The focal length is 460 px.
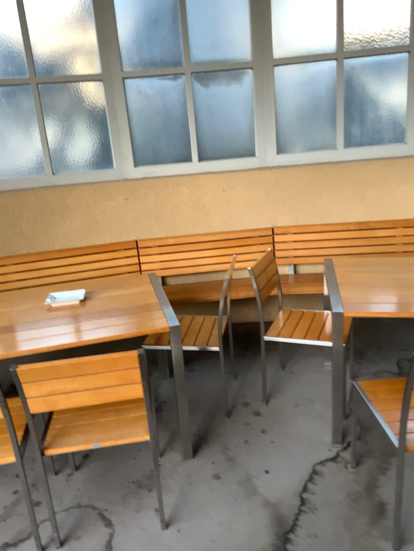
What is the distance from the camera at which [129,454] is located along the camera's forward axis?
91.1 inches

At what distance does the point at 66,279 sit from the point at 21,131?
3.83 feet

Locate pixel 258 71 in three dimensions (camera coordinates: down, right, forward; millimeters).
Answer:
(-1500, 398, 3457)

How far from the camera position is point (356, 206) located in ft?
11.6

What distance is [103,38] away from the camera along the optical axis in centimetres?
334

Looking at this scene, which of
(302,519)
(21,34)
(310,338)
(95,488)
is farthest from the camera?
(21,34)

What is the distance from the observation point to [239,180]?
141 inches

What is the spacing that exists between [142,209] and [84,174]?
0.52 meters

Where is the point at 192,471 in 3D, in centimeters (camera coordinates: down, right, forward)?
(97, -7, 219)

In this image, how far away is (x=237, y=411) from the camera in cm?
264

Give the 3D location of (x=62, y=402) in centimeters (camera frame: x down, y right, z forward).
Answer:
(49, -53, 168)

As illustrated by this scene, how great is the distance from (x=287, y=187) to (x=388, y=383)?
190 centimetres

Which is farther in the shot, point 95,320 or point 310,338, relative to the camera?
point 310,338

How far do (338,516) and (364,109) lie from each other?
284 centimetres

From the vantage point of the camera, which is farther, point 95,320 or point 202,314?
point 202,314

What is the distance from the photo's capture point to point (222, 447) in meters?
2.35

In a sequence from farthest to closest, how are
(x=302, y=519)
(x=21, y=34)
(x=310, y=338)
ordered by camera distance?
1. (x=21, y=34)
2. (x=310, y=338)
3. (x=302, y=519)

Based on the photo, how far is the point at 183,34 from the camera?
3.40m

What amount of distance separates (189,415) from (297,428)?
605 millimetres

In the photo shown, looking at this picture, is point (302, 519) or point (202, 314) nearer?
point (302, 519)

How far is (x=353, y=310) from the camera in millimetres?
2145

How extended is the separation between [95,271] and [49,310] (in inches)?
45.4

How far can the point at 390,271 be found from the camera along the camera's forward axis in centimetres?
262
